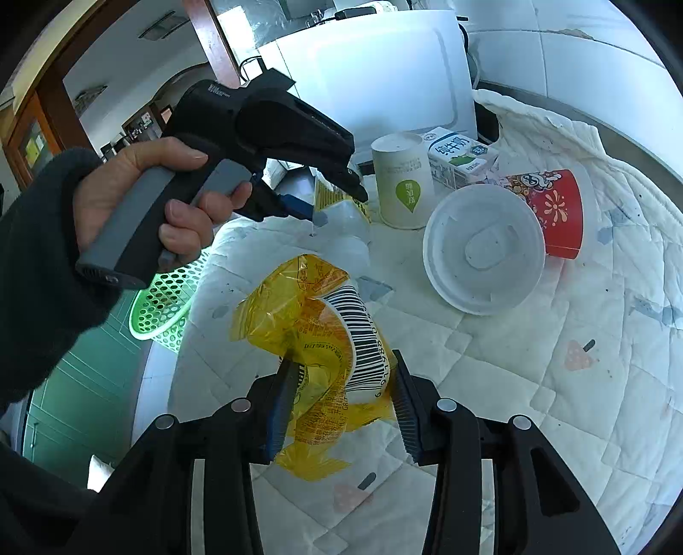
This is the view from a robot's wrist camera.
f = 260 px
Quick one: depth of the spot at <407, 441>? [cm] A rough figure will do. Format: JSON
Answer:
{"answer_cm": 7}
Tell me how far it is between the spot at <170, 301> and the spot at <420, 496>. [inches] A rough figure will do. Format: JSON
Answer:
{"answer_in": 27}
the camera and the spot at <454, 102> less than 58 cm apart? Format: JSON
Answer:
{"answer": true}
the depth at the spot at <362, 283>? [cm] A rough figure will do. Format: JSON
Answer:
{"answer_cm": 23}
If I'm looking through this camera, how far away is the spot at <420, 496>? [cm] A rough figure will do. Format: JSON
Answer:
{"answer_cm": 11}
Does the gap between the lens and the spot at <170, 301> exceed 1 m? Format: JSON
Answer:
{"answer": false}
